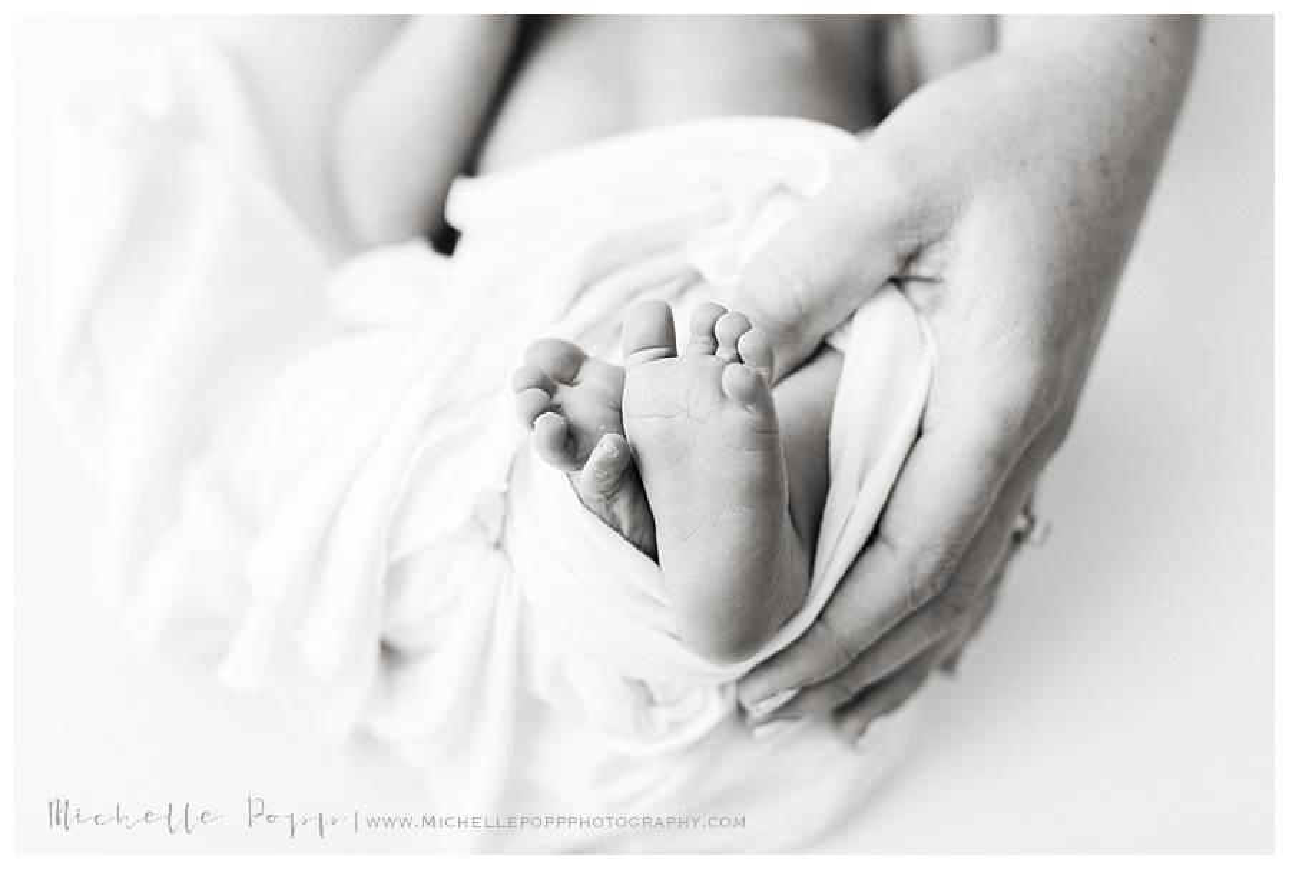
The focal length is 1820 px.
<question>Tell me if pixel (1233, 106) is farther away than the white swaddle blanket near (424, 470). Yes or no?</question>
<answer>Yes.</answer>
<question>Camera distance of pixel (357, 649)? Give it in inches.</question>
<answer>About 16.0 in.</answer>
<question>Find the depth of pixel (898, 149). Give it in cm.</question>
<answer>About 39.8 cm.</answer>
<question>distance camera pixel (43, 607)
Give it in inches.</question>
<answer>About 17.7 in.</answer>
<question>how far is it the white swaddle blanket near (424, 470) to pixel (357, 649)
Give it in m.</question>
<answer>About 0.044 m.</answer>
